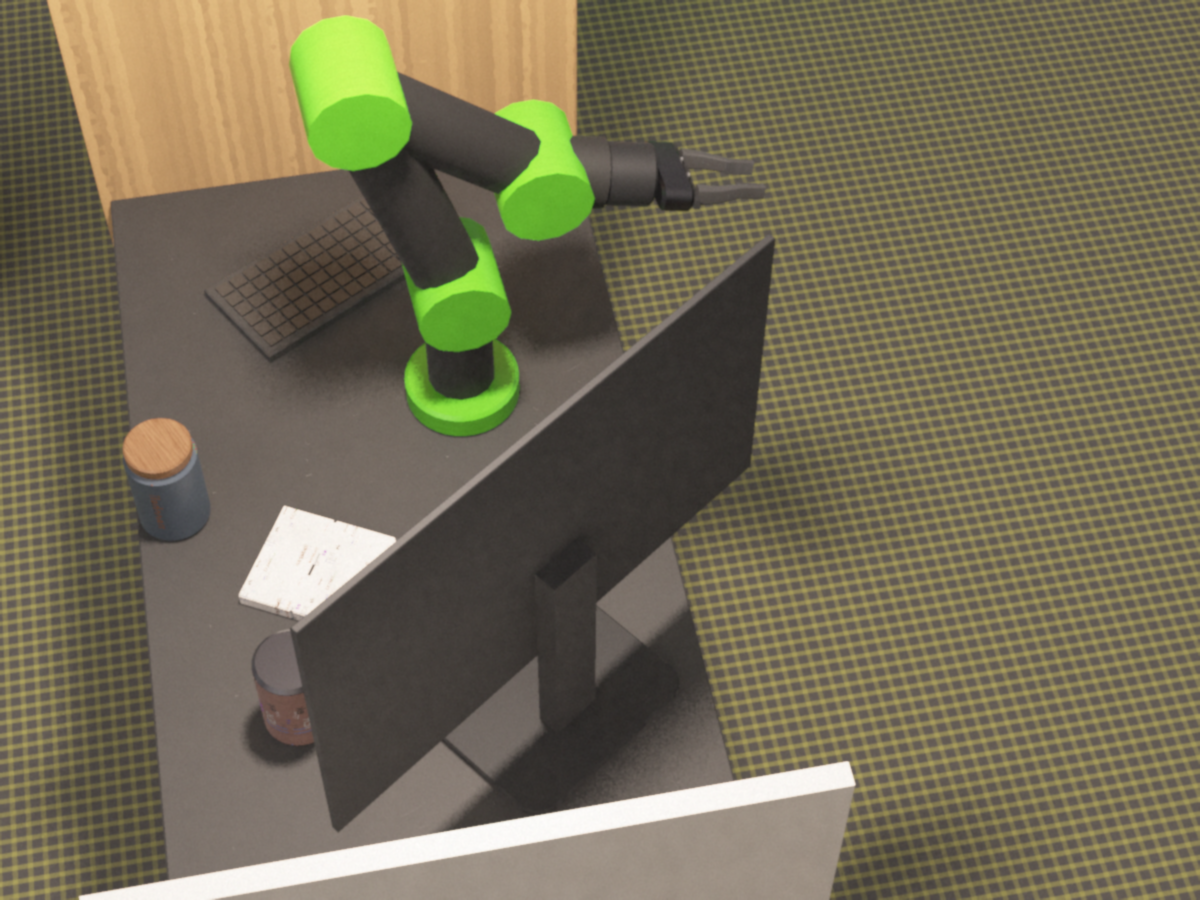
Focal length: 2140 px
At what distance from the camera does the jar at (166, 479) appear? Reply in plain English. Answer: I'd say 2.2 m.
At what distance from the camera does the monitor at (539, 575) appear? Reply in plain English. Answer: I'd say 1.9 m.
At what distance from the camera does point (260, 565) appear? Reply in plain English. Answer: I'd say 2.2 m.
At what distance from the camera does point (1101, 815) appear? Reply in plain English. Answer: I'd say 2.9 m.
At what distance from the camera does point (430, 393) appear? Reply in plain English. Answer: I'd say 2.4 m.
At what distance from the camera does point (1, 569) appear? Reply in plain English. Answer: I'd say 3.1 m.
